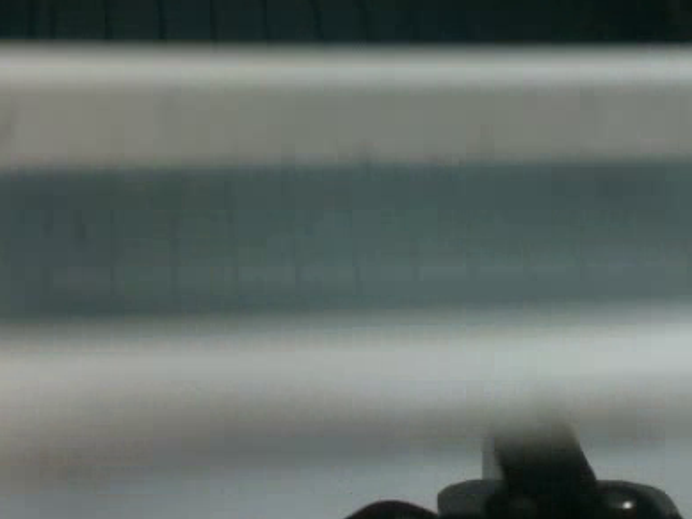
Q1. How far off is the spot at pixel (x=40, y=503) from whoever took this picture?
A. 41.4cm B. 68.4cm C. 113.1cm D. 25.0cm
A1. A. 41.4cm

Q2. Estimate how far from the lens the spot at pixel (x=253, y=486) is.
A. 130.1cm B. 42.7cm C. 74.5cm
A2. B. 42.7cm

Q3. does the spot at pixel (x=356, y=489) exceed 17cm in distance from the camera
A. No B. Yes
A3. B. Yes

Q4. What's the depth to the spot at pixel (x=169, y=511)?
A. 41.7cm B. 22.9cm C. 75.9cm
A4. A. 41.7cm

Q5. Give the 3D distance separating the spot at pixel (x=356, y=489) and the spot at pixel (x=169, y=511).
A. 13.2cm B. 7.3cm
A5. B. 7.3cm

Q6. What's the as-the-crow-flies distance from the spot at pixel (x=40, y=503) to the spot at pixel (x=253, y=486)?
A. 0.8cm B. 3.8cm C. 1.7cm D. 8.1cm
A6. D. 8.1cm

